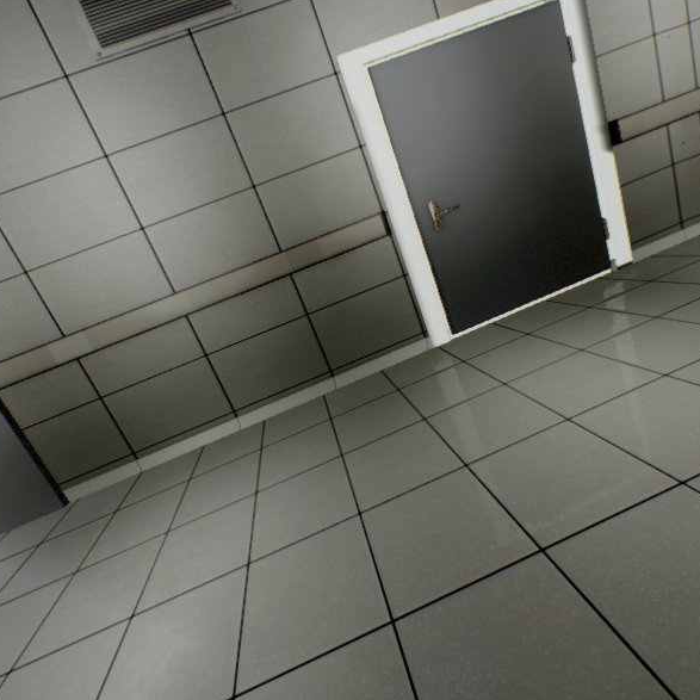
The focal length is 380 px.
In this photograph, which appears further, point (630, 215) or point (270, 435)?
point (630, 215)

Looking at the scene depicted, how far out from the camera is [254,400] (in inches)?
118

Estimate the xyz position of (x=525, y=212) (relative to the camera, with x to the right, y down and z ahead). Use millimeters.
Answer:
(1385, -1089, 3007)

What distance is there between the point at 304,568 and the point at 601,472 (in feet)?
3.73

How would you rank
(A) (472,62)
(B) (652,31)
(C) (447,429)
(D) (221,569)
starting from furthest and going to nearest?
(B) (652,31) > (A) (472,62) > (C) (447,429) > (D) (221,569)

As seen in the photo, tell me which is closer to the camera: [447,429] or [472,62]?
[447,429]

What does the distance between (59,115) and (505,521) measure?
3.32 m

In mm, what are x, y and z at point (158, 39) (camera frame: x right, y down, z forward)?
(-1215, -1962, 2344)

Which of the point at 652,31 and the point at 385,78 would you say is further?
the point at 652,31

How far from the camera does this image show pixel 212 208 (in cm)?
263

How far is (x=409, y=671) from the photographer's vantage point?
1.02 m

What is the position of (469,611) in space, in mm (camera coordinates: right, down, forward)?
(336, 737, 1104)

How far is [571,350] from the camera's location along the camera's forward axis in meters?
2.27

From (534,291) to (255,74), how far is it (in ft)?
8.66

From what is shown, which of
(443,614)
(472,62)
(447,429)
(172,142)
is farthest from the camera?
(472,62)

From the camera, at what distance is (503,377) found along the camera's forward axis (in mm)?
2258

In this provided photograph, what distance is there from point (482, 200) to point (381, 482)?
228 centimetres

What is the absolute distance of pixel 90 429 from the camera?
2.83m

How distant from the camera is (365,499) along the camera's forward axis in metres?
1.71

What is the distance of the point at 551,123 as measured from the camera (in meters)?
2.88

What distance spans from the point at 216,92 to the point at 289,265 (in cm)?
121

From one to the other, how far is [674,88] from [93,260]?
4.59 metres

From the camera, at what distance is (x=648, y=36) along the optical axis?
2871 millimetres
